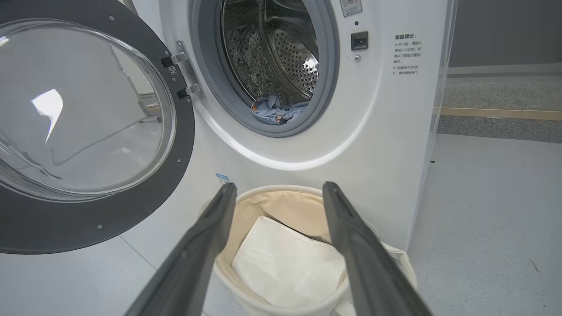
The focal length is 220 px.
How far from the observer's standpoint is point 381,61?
0.918ft

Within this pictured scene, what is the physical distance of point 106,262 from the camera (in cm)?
69.7

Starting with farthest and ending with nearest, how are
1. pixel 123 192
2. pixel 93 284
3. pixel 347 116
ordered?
pixel 93 284
pixel 123 192
pixel 347 116

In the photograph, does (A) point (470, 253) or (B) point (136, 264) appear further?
(B) point (136, 264)

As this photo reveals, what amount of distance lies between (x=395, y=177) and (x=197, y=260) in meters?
0.365

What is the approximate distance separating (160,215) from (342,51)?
2.825 ft

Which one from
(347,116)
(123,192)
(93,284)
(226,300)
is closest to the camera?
(347,116)

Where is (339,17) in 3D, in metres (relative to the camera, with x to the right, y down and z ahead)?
(0.080, -0.187, 0.289)

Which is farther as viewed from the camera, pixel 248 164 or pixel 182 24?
pixel 248 164

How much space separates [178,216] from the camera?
826 mm

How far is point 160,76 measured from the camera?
17.79 inches

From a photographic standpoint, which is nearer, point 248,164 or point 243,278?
point 243,278

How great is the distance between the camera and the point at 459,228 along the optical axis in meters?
0.535

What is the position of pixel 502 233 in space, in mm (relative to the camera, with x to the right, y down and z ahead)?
(543, 187, 501)

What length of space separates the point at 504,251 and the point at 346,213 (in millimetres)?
653

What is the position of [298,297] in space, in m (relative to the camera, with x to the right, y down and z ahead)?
(0.038, 0.278, 0.425)

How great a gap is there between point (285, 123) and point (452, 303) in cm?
49.3

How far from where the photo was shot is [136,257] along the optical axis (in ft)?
2.271

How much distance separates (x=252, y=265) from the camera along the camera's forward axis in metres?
0.469

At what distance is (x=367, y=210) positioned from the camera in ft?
1.436

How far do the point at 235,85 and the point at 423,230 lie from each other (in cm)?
60.6

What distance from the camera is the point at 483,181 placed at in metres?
0.630

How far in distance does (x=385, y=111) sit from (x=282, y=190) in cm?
29.0
